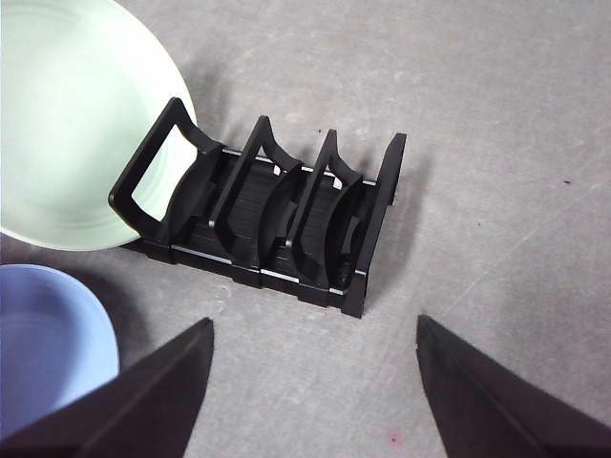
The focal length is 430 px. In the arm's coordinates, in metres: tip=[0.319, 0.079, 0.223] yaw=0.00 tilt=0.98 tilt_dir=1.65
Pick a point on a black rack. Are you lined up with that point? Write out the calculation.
Black rack: pixel (278, 224)
Going straight down, the gripper lands at: (345, 442)
Error right in the picture ~ -0.049 m
Error up in the picture ~ 0.158 m
Picture right, in the arm's axes = (cos(yaw), sin(yaw)) = (cos(0.00), sin(0.00)) = (1.000, 0.000)
Picture up, in the arm's axes = (-sin(yaw), cos(yaw)) = (0.000, 1.000)
Move = error right * picture right + error up * picture up = -0.049 * (1.000, 0.000) + 0.158 * (0.000, 1.000) = (-0.049, 0.158) m
Target = tip + move = (0.319, 0.079) + (-0.049, 0.158) = (0.270, 0.237) m
Distance to move = sqrt((-0.049)**2 + 0.158**2) = 0.165 m
Lined up (within 0.02 m)? 0.165 >= 0.02, so no
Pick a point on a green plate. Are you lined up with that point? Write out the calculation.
Green plate: pixel (67, 125)
Going straight down, the gripper lands at: (345, 442)
Error right in the picture ~ -0.204 m
Error up in the picture ~ 0.207 m
Picture right, in the arm's axes = (cos(yaw), sin(yaw)) = (cos(0.00), sin(0.00)) = (1.000, 0.000)
Picture up, in the arm's axes = (-sin(yaw), cos(yaw)) = (0.000, 1.000)
Move = error right * picture right + error up * picture up = -0.204 * (1.000, 0.000) + 0.207 * (0.000, 1.000) = (-0.204, 0.207) m
Target = tip + move = (0.319, 0.079) + (-0.204, 0.207) = (0.115, 0.286) m
Distance to move = sqrt((-0.204)**2 + 0.207**2) = 0.291 m
Lined up (within 0.02 m)? 0.291 >= 0.02, so no
